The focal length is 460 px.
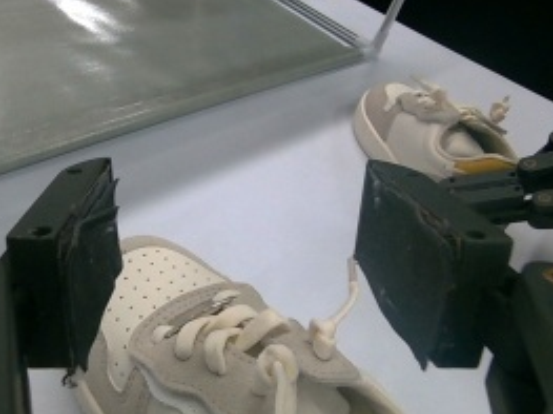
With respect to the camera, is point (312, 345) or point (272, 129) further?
point (272, 129)

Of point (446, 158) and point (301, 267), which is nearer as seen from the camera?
point (301, 267)

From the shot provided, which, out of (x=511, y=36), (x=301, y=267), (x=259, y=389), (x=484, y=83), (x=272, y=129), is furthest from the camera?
(x=511, y=36)

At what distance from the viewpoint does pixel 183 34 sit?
40.2 centimetres

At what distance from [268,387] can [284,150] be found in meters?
0.215

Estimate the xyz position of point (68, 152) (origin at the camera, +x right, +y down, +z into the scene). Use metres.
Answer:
(-0.125, -0.033, 0.259)

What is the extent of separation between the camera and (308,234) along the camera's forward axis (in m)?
0.275

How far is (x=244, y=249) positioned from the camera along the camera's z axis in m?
0.252

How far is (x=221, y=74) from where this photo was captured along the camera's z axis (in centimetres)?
37.3

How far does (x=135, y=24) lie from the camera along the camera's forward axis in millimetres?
390

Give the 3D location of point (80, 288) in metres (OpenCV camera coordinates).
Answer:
(-0.035, 0.015, 0.077)

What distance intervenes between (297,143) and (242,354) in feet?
0.716

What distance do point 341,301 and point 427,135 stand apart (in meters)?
0.131

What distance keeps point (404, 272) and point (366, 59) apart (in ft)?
1.381

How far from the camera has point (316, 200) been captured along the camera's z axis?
299 mm

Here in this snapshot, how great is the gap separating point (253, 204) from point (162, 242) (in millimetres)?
97

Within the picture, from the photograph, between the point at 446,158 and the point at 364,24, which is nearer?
the point at 446,158

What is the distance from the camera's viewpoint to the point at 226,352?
14.2cm

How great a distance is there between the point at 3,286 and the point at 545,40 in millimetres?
732

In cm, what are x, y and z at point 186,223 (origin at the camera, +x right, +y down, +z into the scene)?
(-5.1, 0.9, 25.0)

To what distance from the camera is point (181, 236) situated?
0.243 meters

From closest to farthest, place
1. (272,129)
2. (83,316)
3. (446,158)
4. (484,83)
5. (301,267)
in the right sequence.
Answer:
(83,316), (301,267), (446,158), (272,129), (484,83)

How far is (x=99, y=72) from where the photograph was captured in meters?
0.322
